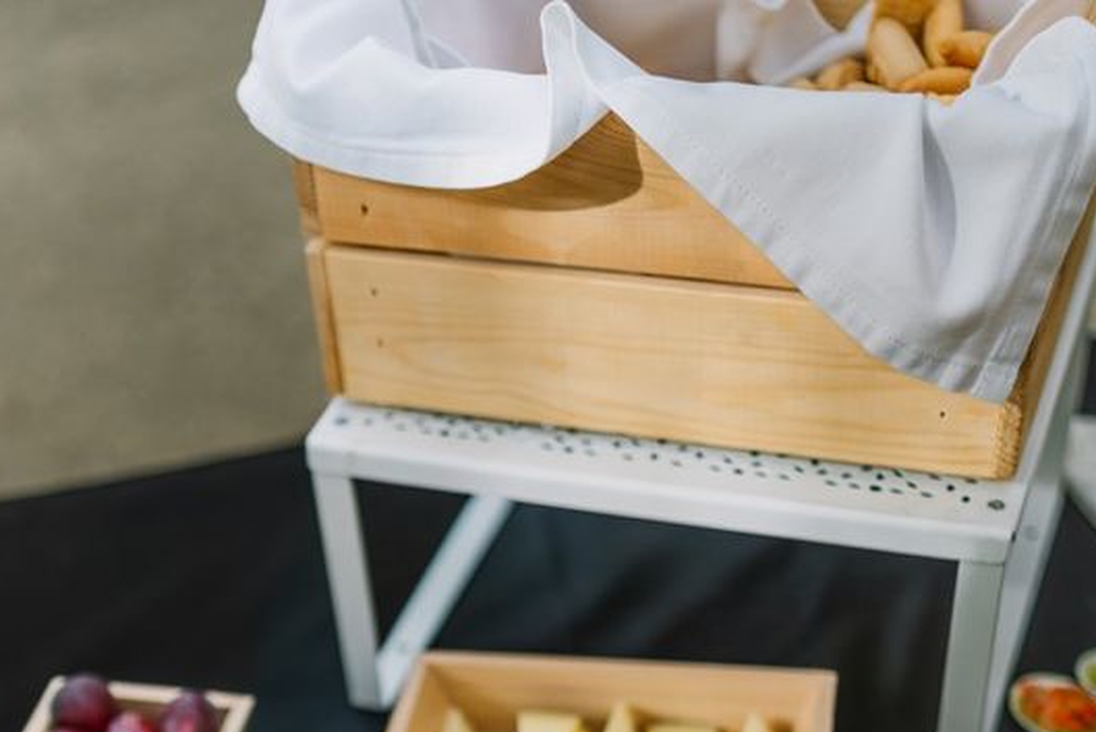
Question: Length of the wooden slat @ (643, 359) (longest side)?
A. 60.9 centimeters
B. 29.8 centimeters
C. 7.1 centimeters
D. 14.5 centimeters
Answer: B

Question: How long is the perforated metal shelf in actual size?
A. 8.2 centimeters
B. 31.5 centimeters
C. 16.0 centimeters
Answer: B

